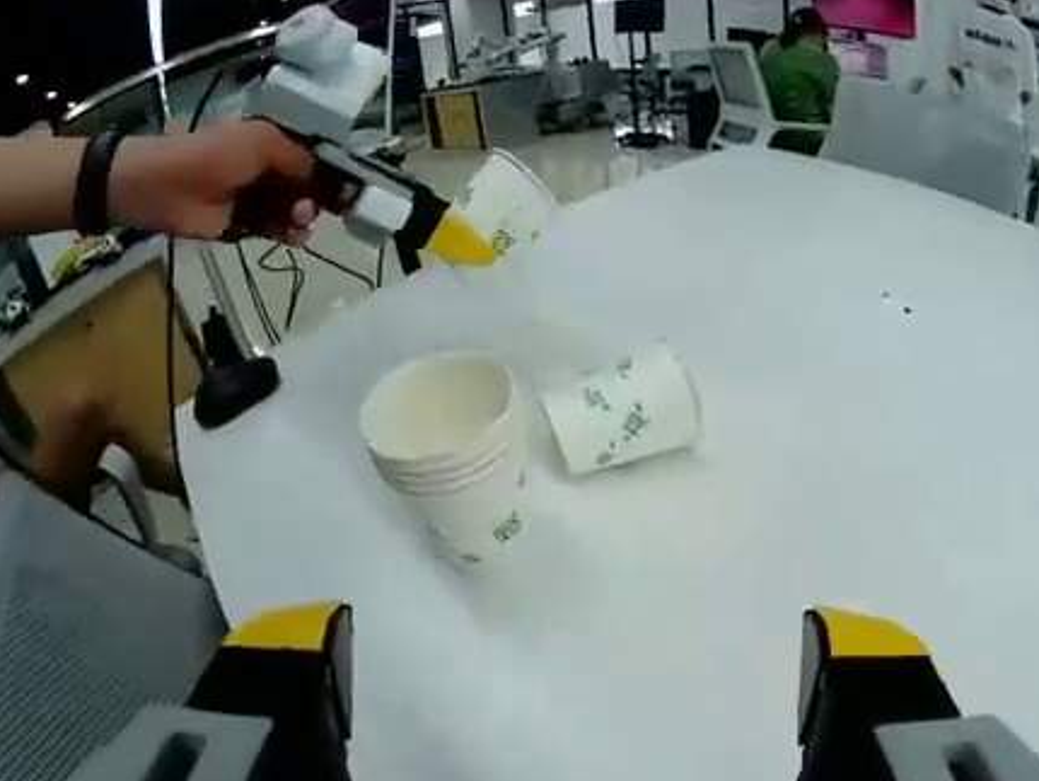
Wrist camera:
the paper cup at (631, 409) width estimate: 5.7 centimetres
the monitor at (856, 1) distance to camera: 183.1 centimetres
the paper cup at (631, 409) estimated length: 8.4 centimetres
